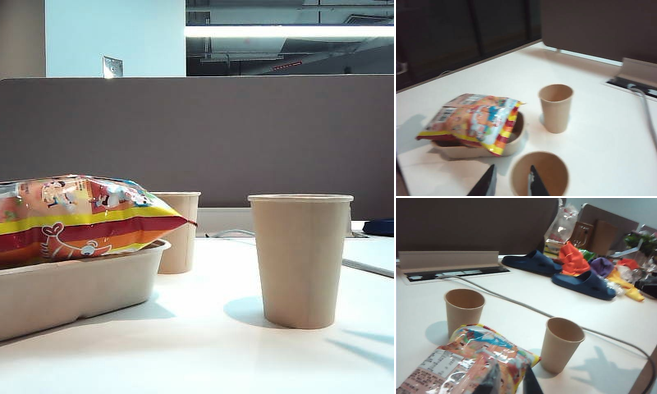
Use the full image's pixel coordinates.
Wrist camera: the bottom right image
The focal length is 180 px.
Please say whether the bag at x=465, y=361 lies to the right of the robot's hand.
no
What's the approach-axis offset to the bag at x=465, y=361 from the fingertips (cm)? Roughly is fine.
9 centimeters
